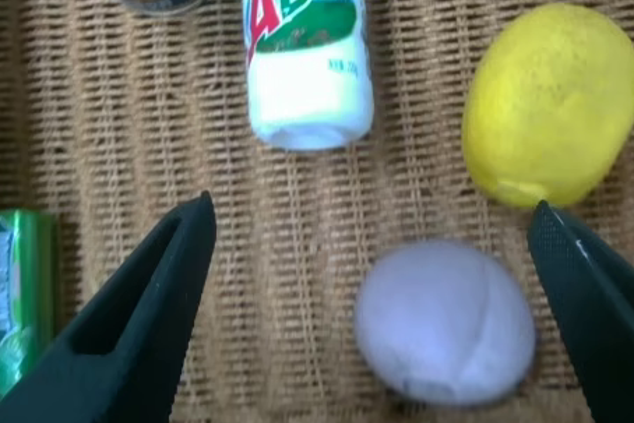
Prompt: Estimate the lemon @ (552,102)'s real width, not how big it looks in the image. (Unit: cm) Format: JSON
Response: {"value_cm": 5.9}

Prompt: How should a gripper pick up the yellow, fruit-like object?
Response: Close the jaws gently around its sides so that it isn't squashed or sent rolling.

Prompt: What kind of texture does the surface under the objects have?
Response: A woven, wicker-like texture

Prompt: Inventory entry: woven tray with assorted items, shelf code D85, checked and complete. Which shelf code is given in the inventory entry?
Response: D85

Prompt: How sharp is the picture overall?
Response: It is somewhat soft and blurry, with little fine detail.

